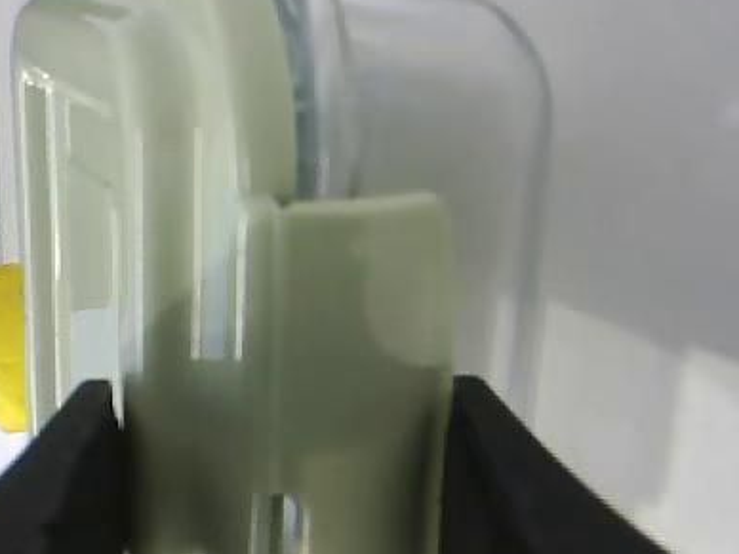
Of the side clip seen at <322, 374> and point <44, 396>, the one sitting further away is point <44, 396>.
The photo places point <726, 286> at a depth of 12.5 cm.
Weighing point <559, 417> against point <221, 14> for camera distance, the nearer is point <221, 14>.
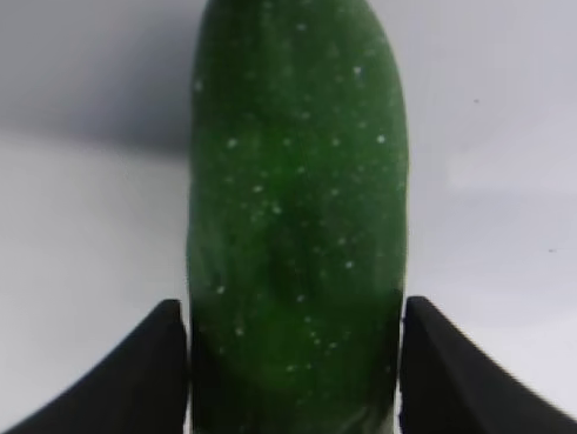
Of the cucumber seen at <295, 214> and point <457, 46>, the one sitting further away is point <457, 46>.
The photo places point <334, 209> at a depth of 9.5 cm.
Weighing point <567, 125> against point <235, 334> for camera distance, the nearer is point <235, 334>.
